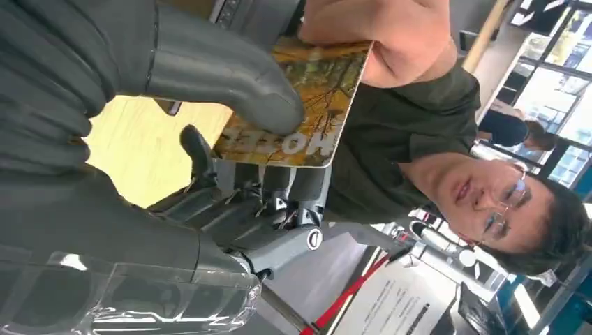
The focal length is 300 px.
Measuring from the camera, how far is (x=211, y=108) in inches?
20.78

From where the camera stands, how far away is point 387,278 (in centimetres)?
591.5

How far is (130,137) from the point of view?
0.429 metres

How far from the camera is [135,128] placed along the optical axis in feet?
1.404

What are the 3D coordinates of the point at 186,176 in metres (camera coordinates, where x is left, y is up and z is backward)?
(0.205, -0.013, -0.559)

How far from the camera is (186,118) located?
49.4 cm

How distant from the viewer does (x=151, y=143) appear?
462 mm

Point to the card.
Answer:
[307,104]

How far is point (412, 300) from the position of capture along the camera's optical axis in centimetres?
568.8

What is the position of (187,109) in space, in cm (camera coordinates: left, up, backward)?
(17.7, 9.8, -48.8)

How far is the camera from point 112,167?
42.7 centimetres

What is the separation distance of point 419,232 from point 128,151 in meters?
1.688
